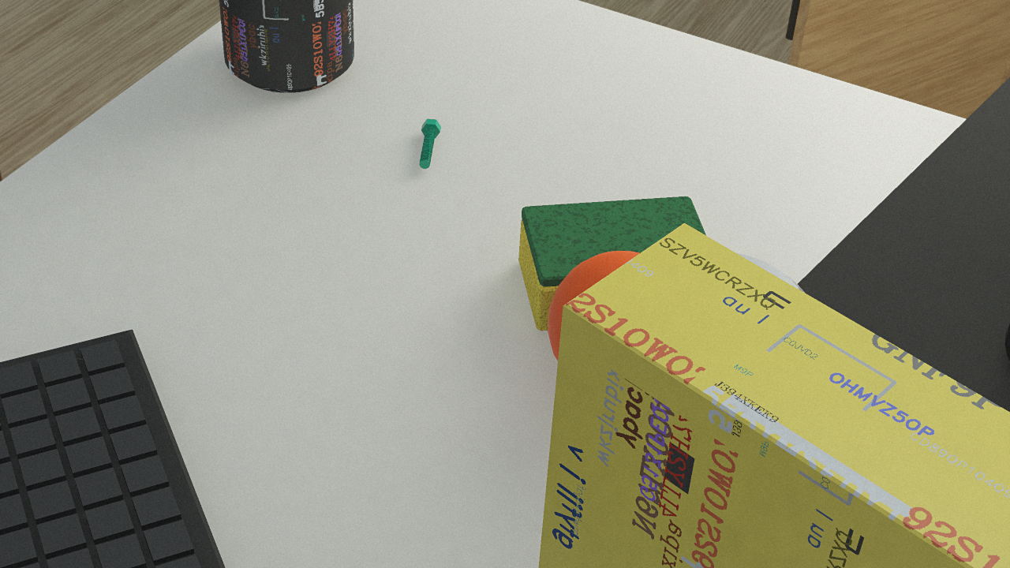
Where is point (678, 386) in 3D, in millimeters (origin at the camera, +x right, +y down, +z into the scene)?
(47, 28, 403)

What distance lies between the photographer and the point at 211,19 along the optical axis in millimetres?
2579

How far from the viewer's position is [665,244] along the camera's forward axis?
0.444 meters

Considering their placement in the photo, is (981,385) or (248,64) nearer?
(981,385)

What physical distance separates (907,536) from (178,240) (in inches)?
18.94

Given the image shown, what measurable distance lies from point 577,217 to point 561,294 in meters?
0.079

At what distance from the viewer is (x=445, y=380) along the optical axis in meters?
0.692

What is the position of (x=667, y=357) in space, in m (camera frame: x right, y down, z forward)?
(0.044, 0.020, 0.407)

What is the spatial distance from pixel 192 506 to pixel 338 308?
0.485 ft

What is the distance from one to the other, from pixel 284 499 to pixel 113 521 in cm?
7.2

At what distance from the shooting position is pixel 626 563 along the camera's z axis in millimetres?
460

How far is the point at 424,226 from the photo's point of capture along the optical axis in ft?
2.552

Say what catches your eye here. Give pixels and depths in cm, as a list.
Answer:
- bolt (430, 136): 82.6 cm

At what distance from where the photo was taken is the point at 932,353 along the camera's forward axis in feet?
2.363

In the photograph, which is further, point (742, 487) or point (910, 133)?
point (910, 133)

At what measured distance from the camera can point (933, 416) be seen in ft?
1.294

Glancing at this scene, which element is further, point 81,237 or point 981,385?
point 81,237

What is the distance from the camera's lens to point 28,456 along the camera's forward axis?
62.6cm
